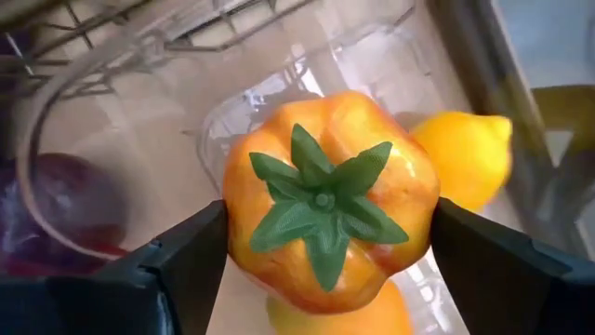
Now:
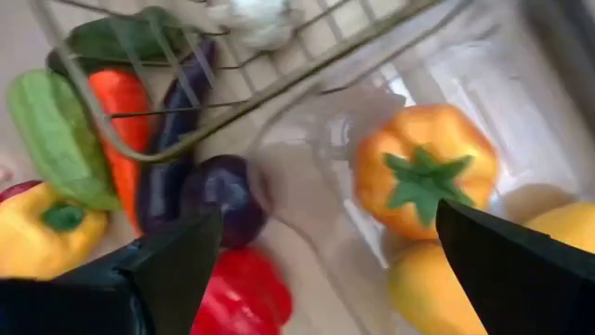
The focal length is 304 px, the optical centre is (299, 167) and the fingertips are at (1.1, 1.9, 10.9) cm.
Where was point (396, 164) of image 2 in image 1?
[273, 170]
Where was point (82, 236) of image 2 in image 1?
out of view
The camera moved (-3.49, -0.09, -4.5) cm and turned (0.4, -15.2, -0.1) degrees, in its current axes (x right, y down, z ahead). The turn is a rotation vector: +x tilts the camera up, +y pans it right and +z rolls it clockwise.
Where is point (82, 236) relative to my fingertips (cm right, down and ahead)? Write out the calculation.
Same point in image 1: out of view, so can't triangulate
Depth by eye ≈ 24.4 cm
Right of the camera ≈ -17.7 cm
Down from the camera ≈ 5.6 cm
From the fingertips = (right, down, depth) − fingertips = (-17.7, 5.6, 24.4) − (1.1, 1.9, 10.9) = (-18.8, 3.7, 13.5) cm
Would closing now pinch that exact spot? no
